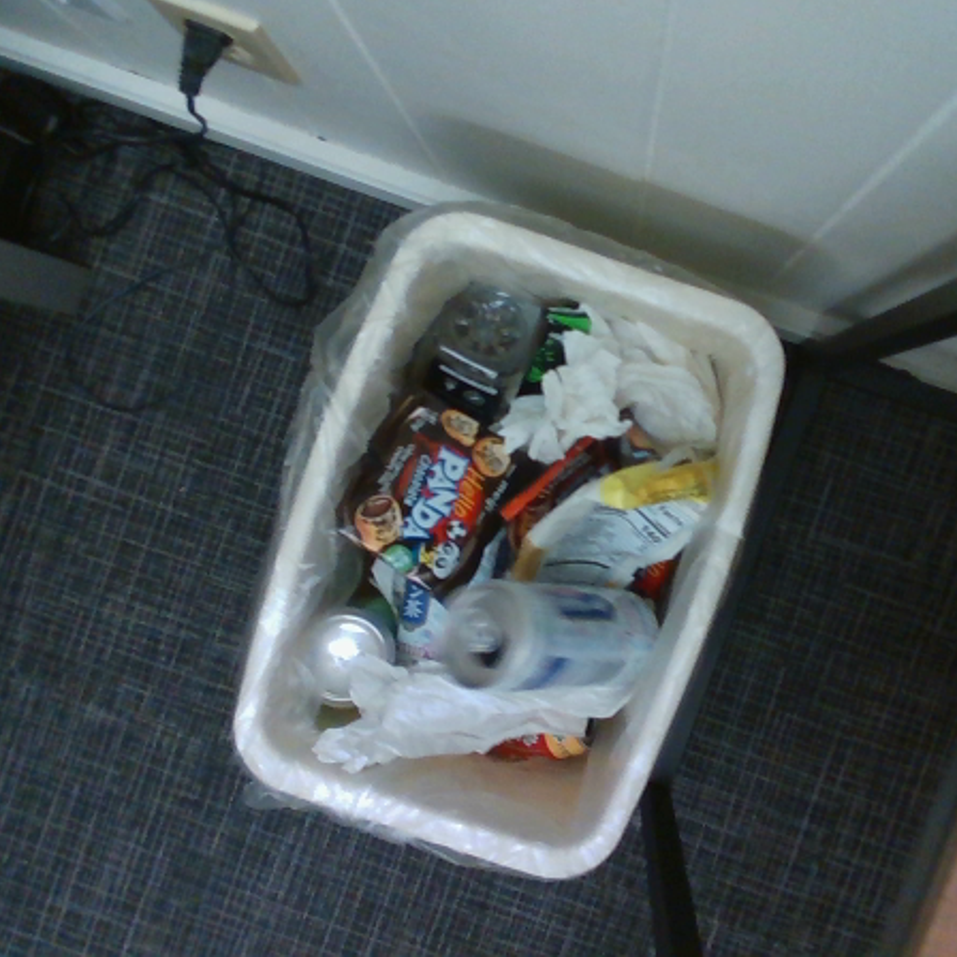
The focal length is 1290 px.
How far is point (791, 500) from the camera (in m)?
1.05
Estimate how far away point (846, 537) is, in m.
1.04
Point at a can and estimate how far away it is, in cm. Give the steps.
Pixel: (513, 635)
Endpoints: (546, 687), (553, 585)
Apparent span = √((553 − 546)² + (687 − 585)²) = 102 px
Real span ≈ 5.1 cm
Distance from the camera = focal length × real span ÷ apparent span = 1290 × 5.1 ÷ 102 = 64.5 cm
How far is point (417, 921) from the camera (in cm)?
105.9
